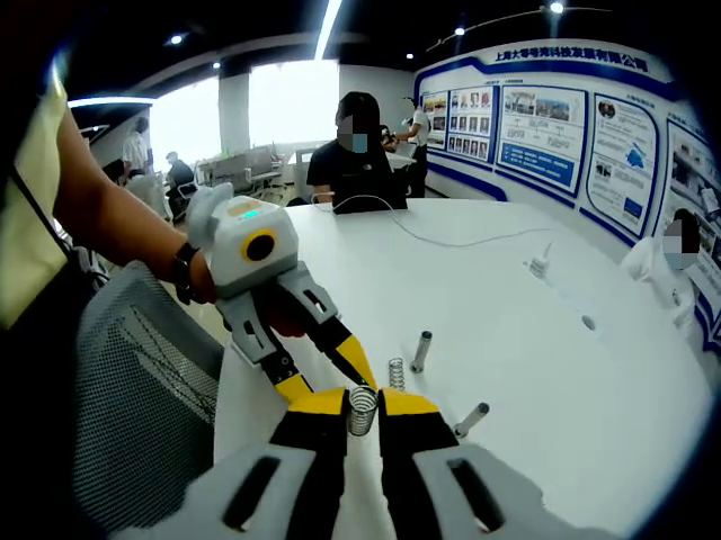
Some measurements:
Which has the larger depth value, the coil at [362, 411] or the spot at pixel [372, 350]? The spot at pixel [372, 350], it's more distant.
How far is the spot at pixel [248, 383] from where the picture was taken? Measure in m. Somewhere near 0.229 metres.
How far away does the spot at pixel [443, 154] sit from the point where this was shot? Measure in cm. Close to 342.5 centimetres.
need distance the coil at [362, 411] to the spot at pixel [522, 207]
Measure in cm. Estimated: 115.8 centimetres.
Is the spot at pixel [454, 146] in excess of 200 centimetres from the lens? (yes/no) Yes
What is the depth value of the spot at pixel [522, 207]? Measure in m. That's 0.902 metres.
